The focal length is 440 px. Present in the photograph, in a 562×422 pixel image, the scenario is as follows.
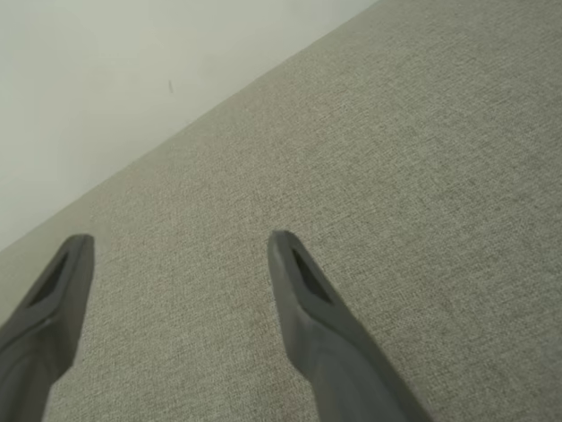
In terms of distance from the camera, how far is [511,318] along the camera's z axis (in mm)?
161

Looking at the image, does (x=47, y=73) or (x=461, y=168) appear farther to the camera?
(x=47, y=73)

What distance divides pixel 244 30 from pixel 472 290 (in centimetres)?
43.3

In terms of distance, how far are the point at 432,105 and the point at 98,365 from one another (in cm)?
22.6

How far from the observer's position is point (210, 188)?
0.953 ft

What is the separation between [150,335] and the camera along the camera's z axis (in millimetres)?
225

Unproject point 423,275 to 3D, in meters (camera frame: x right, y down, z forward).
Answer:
(0.054, 0.025, 0.183)

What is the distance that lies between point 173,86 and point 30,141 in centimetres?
20.7

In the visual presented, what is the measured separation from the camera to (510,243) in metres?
0.177

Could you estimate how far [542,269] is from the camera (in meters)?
0.167

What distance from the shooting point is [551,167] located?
0.189 m

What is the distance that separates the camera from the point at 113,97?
0.524 metres

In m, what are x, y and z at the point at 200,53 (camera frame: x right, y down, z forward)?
(-0.097, -0.191, 0.517)

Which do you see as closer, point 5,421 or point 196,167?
point 5,421

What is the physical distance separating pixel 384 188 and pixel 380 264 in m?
0.043

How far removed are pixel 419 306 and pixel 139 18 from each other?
0.451 meters

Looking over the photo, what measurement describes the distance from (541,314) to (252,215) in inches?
5.49

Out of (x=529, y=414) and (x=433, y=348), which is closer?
(x=529, y=414)

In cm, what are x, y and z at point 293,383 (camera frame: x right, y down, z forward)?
(0.5, 6.8, 17.7)

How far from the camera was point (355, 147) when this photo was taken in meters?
0.248

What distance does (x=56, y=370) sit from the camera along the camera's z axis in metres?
0.077

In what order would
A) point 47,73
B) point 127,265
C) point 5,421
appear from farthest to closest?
point 47,73 > point 127,265 > point 5,421

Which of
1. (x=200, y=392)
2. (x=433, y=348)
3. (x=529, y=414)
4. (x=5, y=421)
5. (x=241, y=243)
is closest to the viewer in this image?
(x=5, y=421)
